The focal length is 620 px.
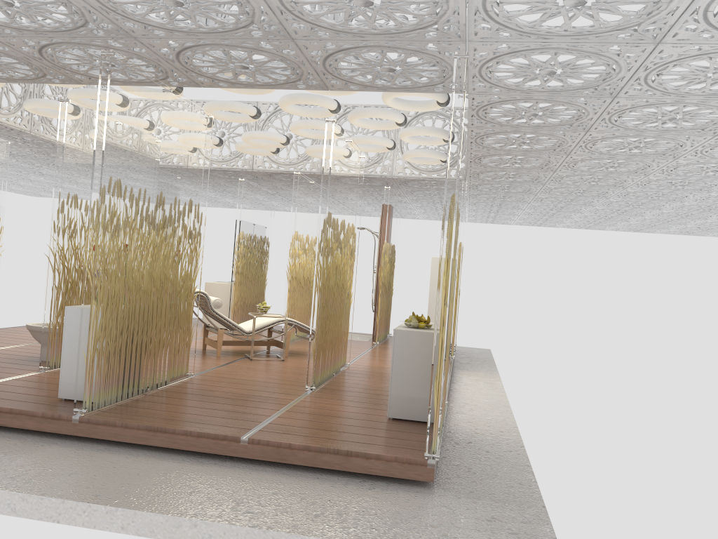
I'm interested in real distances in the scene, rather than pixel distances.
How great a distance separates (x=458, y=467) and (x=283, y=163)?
7427mm

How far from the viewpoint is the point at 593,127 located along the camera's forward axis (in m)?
6.26

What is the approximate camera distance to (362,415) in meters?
5.08

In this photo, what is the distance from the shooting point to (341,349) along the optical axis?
7053mm

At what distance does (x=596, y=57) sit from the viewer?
4.39 meters

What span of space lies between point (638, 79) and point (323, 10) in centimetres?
251

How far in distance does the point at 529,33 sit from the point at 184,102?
10.1 ft

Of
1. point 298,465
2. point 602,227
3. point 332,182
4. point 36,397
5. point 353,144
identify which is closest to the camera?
point 298,465

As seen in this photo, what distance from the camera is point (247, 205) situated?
1084 cm

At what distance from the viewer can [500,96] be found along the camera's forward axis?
17.9 feet

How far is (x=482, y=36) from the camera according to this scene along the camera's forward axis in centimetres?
416

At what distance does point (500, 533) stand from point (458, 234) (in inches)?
102

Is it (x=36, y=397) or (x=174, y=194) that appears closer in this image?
(x=36, y=397)

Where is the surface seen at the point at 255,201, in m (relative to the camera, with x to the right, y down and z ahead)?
(-1.86, -1.22, 11.21)

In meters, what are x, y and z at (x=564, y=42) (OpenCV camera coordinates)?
(1.38, -1.52, 4.16)

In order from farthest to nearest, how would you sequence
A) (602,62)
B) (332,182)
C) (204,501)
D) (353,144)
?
1. (353,144)
2. (332,182)
3. (602,62)
4. (204,501)

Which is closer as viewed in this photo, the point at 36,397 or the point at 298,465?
the point at 298,465

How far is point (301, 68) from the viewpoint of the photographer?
5.10 m

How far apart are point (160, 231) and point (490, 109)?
3.23m

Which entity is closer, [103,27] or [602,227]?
[103,27]

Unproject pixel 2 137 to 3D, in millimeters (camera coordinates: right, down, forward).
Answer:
(-5405, -1993, 9426)

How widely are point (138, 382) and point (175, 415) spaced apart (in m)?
0.70

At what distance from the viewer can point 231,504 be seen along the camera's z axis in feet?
11.2
